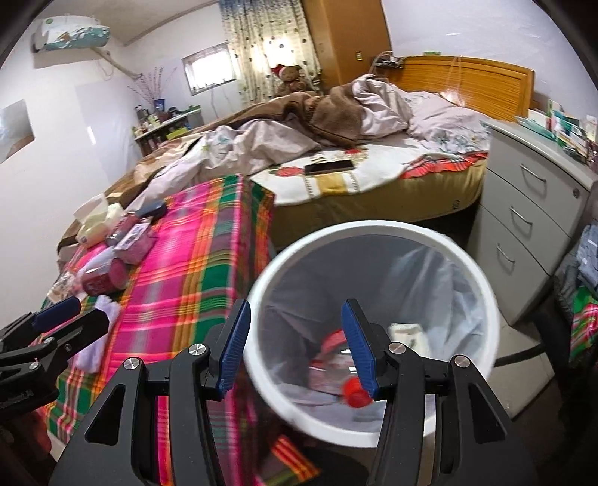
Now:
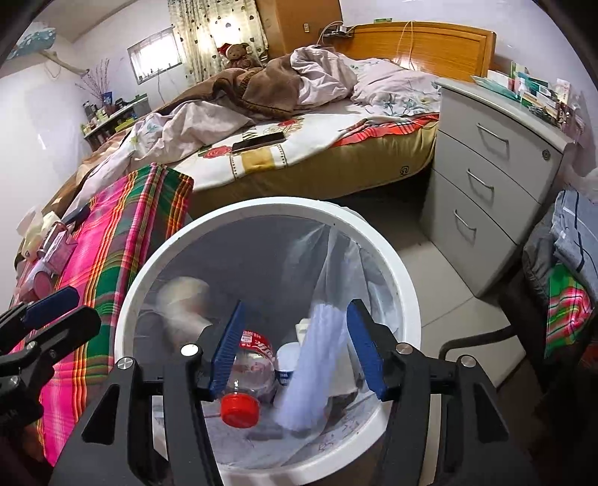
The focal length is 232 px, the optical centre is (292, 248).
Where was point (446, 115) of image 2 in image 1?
[494, 155]
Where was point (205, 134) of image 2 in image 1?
[275, 152]
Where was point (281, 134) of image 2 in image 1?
[349, 161]
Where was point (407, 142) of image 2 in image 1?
[459, 178]
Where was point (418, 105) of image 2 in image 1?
[469, 143]
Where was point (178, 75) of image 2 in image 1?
[232, 91]
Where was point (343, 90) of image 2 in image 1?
[403, 125]
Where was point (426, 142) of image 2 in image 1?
[475, 179]
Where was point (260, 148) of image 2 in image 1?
[332, 173]
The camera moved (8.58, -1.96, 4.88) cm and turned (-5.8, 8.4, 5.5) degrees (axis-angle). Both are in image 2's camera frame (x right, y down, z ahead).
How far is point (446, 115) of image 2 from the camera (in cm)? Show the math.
Match in image 1: (494, 155)
Lens distortion: too large to triangulate
Depth by eye ≈ 44.9 cm
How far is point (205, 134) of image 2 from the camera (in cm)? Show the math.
Match in image 1: (275, 152)
Lens distortion: too large to triangulate
Depth by eye ≈ 66.9 cm
